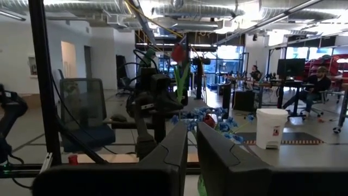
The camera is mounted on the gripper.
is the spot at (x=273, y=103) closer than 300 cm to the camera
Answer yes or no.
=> no
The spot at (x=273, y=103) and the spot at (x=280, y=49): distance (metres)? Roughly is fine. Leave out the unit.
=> 2.02
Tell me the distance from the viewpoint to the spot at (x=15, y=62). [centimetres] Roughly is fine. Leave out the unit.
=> 427
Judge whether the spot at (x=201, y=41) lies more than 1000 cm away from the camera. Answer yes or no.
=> no
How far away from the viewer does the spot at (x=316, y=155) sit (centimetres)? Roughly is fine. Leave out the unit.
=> 273
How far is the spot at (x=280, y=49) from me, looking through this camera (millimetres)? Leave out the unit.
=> 5781
